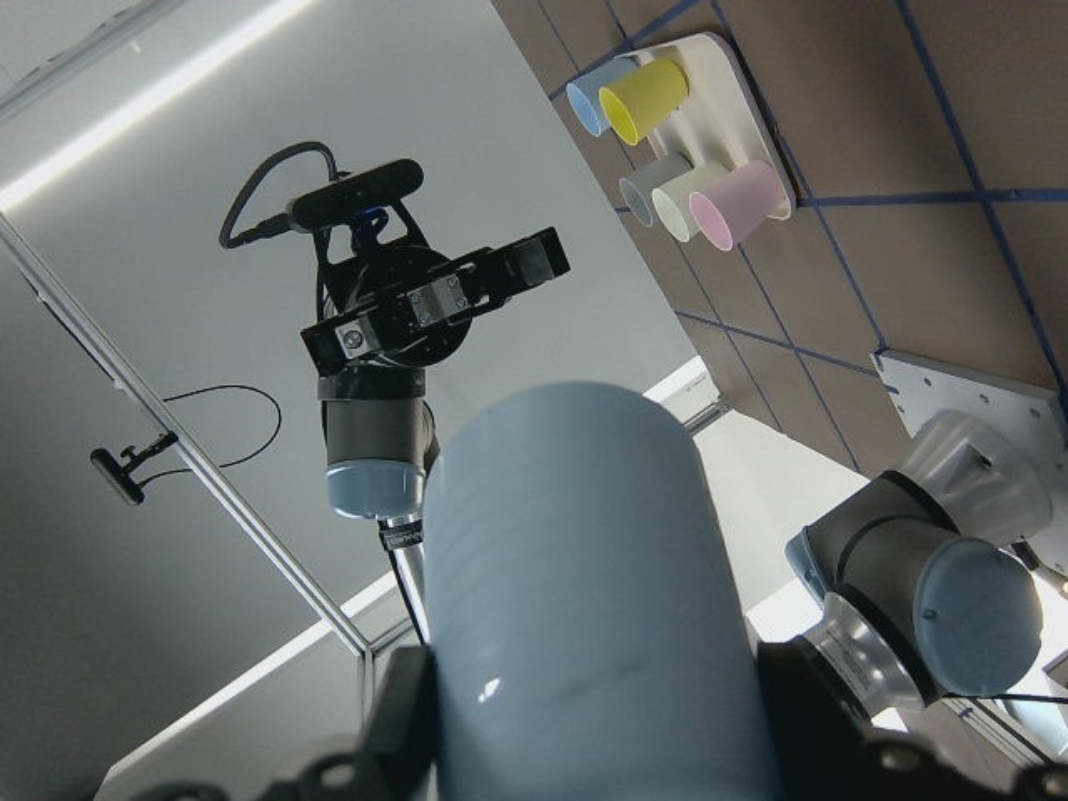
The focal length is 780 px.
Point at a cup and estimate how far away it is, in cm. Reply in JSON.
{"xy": [639, 100], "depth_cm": 89.7}
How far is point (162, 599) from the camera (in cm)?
248.1
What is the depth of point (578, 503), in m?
0.144
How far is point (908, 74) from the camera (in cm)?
58.2
